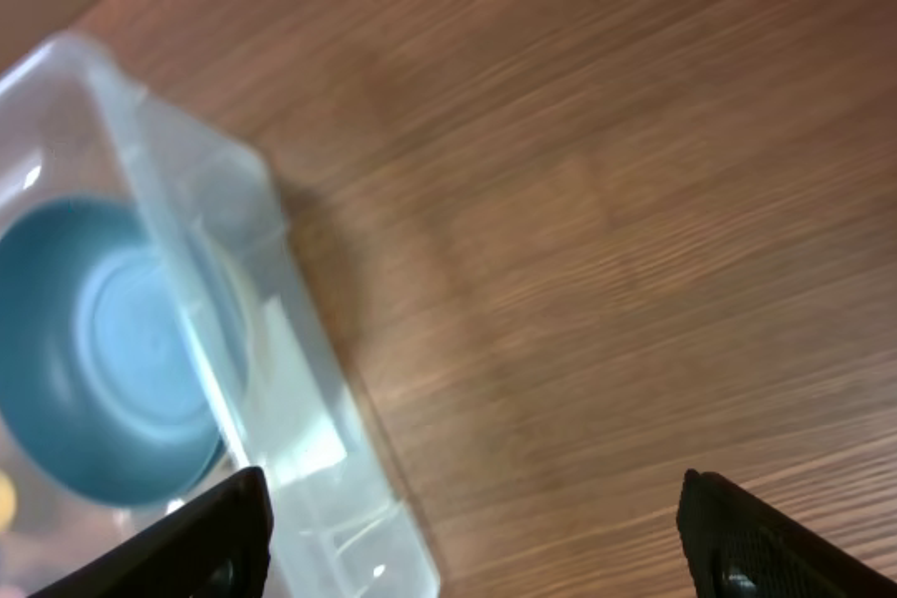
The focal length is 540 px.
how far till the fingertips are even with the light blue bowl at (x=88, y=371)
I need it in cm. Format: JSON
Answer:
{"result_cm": 25.7}
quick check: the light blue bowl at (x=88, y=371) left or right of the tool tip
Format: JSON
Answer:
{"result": "left"}
